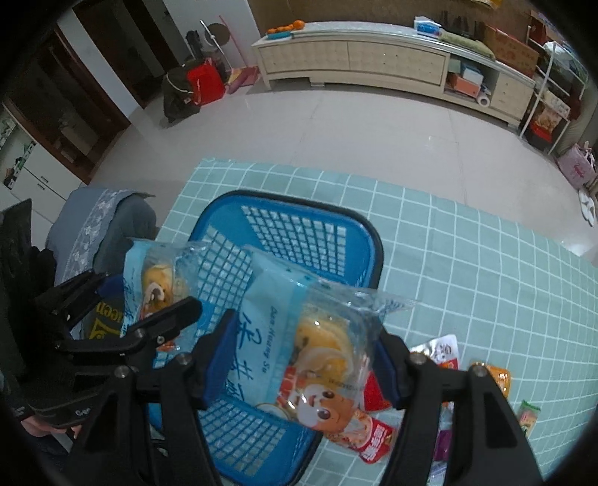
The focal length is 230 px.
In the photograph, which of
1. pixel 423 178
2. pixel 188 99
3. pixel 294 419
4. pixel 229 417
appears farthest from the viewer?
pixel 188 99

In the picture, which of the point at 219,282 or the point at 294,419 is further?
the point at 219,282

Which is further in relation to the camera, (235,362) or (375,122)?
(375,122)

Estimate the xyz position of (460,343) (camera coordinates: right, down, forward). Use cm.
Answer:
(19.1, 10.8, 21.1)

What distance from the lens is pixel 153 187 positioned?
108.9 centimetres

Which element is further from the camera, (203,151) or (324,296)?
(203,151)

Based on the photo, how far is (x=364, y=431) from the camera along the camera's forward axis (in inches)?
7.39

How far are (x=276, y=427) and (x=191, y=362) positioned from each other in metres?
0.220

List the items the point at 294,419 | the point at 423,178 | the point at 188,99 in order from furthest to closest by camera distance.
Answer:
the point at 188,99 > the point at 423,178 > the point at 294,419

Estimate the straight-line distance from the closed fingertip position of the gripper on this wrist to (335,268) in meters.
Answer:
0.126

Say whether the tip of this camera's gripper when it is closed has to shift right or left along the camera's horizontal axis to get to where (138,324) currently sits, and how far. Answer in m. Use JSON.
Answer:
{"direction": "left", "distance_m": 0.081}

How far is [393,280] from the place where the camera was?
257mm

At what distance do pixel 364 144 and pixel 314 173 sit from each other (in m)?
0.707

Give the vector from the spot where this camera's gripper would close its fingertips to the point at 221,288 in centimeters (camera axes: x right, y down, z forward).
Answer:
(-9.5, 0.5, 12.8)

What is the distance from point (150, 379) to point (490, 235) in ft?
1.261

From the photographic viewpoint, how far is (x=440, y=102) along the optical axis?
36.38 inches

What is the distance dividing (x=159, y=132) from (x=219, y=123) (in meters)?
0.643

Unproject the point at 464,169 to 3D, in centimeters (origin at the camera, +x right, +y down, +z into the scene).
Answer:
(71.2, -36.8, 75.9)

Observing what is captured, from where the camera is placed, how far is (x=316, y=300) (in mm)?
89

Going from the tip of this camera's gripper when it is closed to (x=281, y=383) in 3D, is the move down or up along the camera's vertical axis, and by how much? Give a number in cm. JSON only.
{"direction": "down", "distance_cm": 2.0}

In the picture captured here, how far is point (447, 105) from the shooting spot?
91.0 cm

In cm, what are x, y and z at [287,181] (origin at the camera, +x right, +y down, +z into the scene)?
(-2.1, -11.0, 33.9)

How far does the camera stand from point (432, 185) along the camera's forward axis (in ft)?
2.499

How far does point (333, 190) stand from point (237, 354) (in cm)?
27.0

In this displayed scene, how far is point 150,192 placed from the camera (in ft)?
3.537

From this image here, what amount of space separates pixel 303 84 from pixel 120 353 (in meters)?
1.565

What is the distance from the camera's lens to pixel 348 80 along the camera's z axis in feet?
3.360
